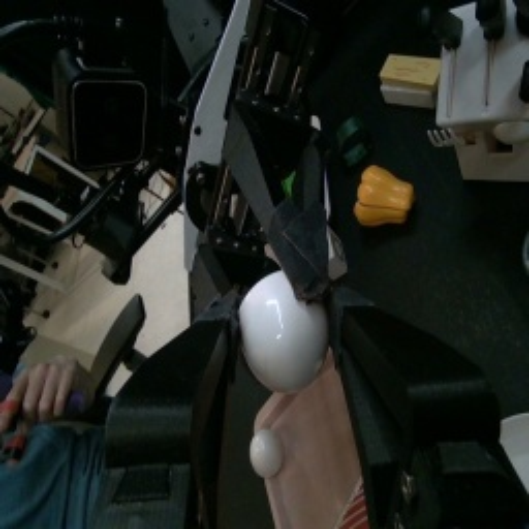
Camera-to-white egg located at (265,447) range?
Roughly 37.7 centimeters from the viewpoint.
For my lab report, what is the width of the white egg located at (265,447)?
3.6 centimeters, roughly.
